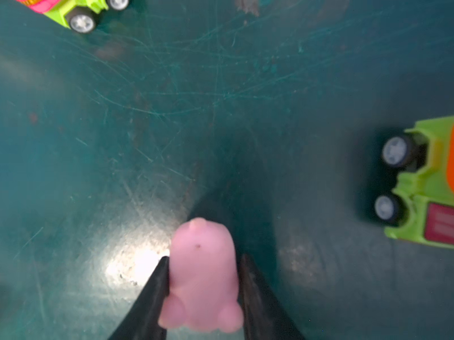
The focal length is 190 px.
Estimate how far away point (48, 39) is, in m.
0.11
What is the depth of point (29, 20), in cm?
11.4
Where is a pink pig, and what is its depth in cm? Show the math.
Pixel: (202, 306)
Edges: (169, 272), (238, 278)
Size in the image = sqrt((238 - 169)**2 + (278 - 272)**2) = 69 px
True size ~ 3.0 cm
Depth = focal length * true size / size in the image = 190 * 3.0 / 69 = 8.3 cm
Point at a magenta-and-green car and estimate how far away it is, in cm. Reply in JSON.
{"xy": [75, 14], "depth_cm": 9.7}
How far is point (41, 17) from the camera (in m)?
0.11
